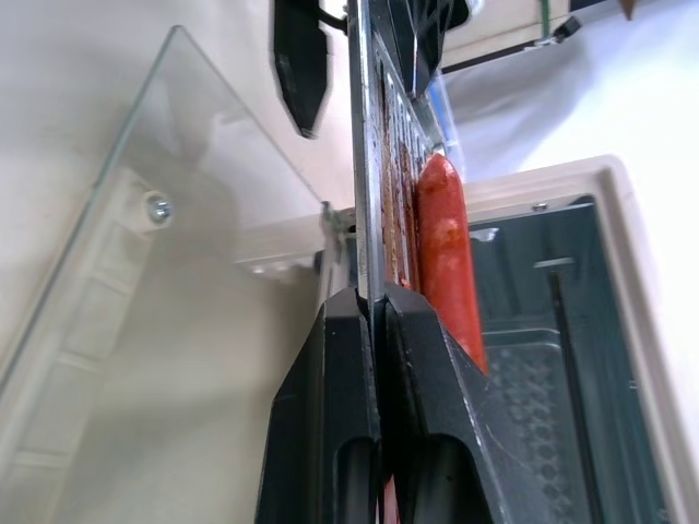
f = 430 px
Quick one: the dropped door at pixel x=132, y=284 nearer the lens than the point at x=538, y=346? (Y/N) Y
